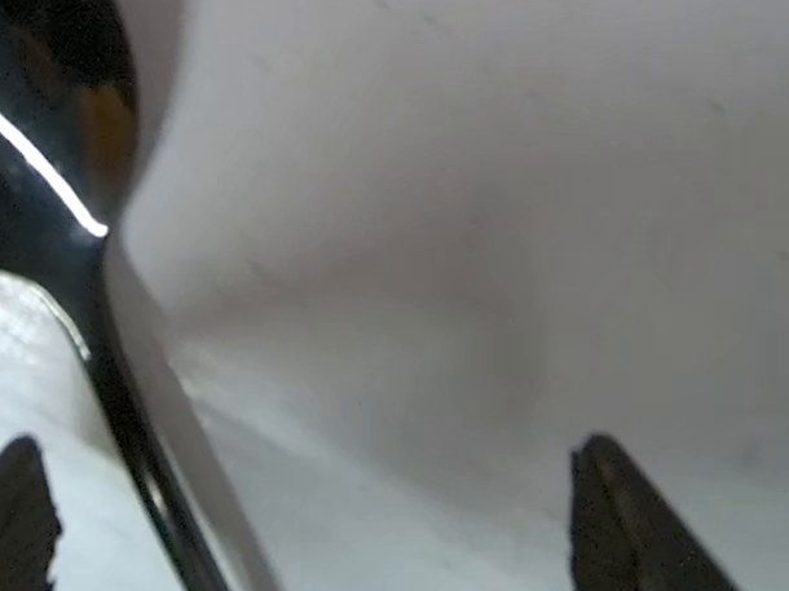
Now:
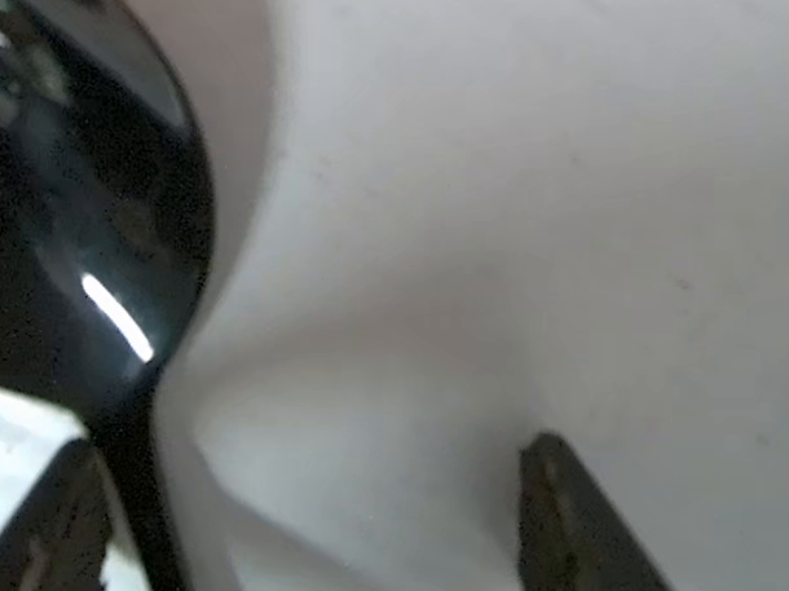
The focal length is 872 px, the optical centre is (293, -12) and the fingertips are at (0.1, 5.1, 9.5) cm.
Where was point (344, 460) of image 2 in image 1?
[332, 380]
